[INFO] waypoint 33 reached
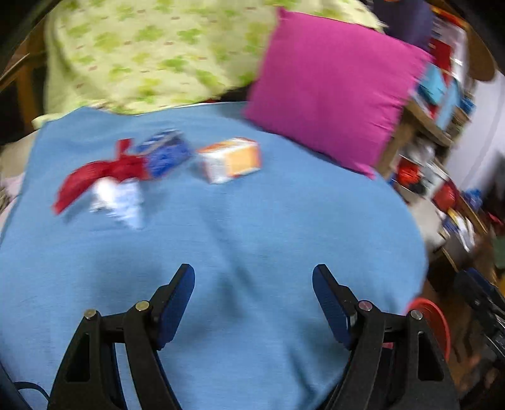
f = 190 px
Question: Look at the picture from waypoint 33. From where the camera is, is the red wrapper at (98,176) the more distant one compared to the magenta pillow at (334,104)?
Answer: no

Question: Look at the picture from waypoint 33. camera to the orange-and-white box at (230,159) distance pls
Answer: 11.1in

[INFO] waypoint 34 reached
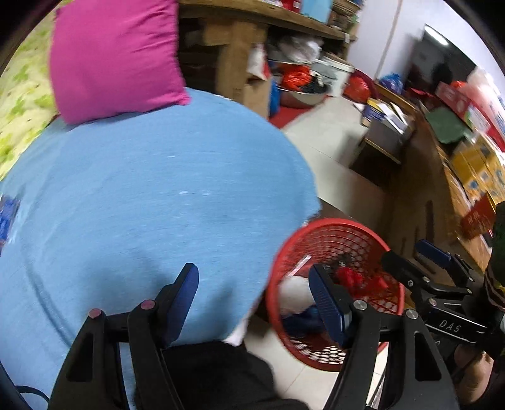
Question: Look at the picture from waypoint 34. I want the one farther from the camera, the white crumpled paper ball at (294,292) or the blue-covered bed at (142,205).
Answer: the white crumpled paper ball

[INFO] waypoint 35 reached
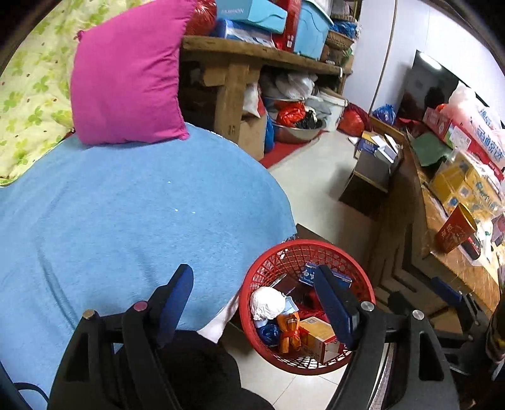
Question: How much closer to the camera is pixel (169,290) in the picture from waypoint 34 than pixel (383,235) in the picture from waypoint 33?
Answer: 8.4in

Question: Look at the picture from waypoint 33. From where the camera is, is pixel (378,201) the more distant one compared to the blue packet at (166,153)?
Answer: yes

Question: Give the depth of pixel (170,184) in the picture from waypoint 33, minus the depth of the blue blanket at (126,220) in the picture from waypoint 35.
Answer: 1.8in

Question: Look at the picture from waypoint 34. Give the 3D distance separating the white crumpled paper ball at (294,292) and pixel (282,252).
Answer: 2.3in

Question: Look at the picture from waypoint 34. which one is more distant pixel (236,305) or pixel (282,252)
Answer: pixel (282,252)

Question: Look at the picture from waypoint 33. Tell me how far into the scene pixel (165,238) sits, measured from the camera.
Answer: 9.0in

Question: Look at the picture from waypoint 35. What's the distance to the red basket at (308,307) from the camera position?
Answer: 13.0in

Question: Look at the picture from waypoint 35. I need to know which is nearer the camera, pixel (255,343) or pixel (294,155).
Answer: pixel (255,343)

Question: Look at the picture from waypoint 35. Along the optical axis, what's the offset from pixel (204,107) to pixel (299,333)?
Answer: -17.8in

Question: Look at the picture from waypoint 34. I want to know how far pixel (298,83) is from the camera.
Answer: 36.7in

